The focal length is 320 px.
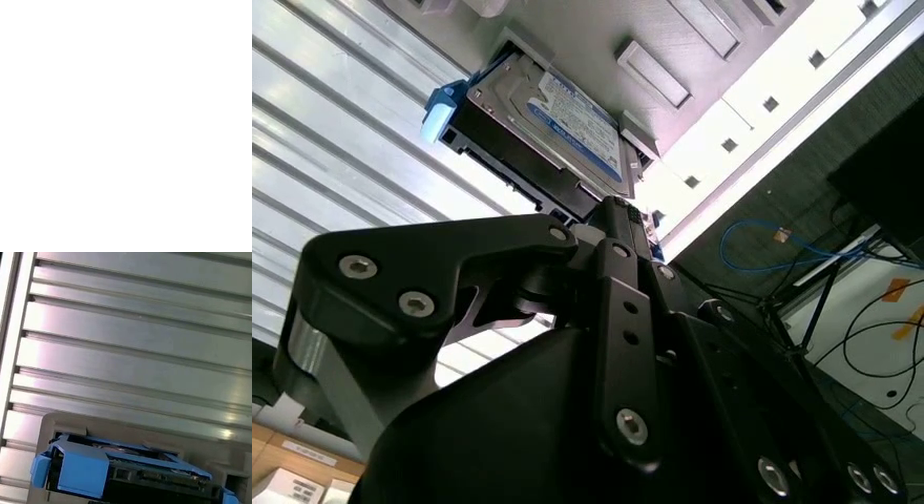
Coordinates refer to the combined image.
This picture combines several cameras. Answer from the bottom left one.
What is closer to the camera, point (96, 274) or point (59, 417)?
point (59, 417)

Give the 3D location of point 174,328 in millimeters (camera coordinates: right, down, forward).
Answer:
(51, -53, 353)

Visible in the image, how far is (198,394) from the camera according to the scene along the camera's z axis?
1.152 feet

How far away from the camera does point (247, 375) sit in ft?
1.181

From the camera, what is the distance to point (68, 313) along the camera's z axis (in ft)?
1.113

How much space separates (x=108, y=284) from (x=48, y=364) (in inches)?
4.29

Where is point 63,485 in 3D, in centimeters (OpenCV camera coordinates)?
(-3.5, 6.1, 17.1)

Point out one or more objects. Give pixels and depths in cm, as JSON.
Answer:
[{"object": "disk", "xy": [137, 478], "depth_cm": 18.2}]

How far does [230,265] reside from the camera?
36.6cm

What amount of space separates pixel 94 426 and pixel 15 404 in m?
0.089

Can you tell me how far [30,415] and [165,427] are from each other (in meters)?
0.145

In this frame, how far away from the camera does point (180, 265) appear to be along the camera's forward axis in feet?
1.177

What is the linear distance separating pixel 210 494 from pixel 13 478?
217 mm

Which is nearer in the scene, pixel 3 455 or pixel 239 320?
pixel 3 455

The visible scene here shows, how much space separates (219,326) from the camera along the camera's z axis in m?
0.360

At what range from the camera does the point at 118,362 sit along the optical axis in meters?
0.342

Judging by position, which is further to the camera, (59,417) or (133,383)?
(133,383)

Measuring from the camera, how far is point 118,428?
330 mm
